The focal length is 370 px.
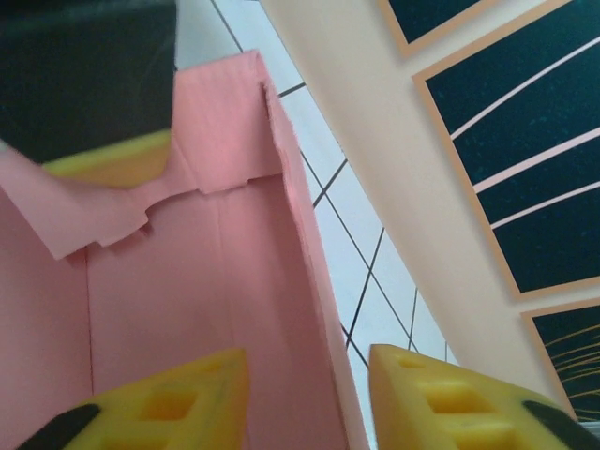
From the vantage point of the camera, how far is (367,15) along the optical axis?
401mm

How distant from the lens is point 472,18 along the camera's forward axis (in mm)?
372

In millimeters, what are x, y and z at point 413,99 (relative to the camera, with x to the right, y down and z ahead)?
(132, -149, 426)

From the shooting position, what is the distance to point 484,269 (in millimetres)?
492

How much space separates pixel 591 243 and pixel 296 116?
1.234ft

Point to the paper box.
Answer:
(235, 282)

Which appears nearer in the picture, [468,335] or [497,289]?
[497,289]

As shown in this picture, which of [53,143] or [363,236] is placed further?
[363,236]

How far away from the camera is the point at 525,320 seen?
508 millimetres

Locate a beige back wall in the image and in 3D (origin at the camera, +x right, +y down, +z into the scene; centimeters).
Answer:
(422,141), at (14.7, -10.5, 44.3)

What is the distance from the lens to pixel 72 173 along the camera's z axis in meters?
0.100

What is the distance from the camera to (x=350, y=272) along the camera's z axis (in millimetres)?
355

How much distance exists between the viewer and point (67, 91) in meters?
0.083

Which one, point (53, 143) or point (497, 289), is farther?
point (497, 289)

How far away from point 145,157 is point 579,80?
1.427ft

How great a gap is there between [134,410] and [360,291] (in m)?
0.310

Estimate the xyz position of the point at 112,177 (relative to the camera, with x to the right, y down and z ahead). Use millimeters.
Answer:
(-58, -16, 113)

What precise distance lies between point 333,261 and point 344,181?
120mm

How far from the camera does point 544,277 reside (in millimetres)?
472
